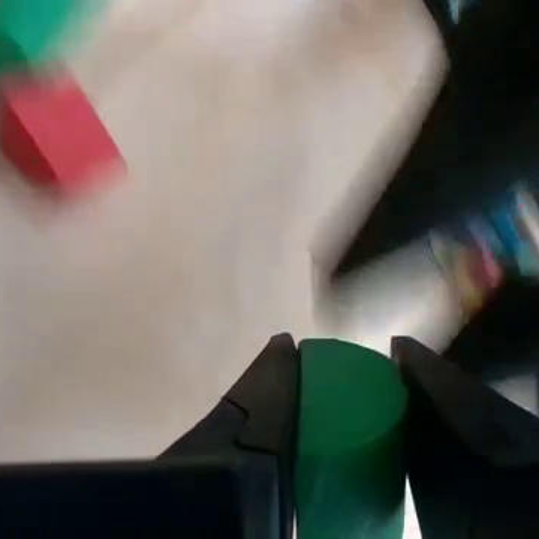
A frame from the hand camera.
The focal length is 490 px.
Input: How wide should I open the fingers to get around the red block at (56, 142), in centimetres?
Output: Just about 3.5 centimetres.
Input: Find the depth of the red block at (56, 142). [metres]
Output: The red block at (56, 142) sits about 0.167 metres away.
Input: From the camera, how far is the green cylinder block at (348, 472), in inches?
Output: Roughly 2.9 inches from the viewpoint.
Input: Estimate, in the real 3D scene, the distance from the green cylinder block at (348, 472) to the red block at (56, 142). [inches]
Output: ~5.9 inches
